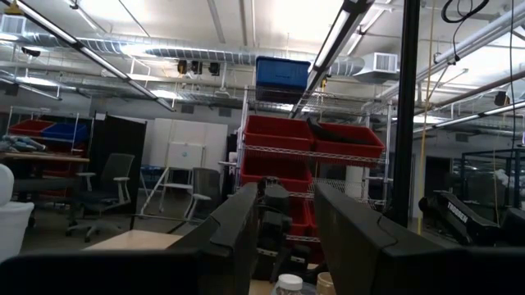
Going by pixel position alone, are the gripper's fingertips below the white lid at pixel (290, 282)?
no
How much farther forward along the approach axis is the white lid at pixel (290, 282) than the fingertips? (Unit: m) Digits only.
0.271
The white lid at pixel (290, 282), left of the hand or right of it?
right
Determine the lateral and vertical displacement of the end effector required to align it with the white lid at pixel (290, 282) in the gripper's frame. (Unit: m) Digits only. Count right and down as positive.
(0.036, 0.332)
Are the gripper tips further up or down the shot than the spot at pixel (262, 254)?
up
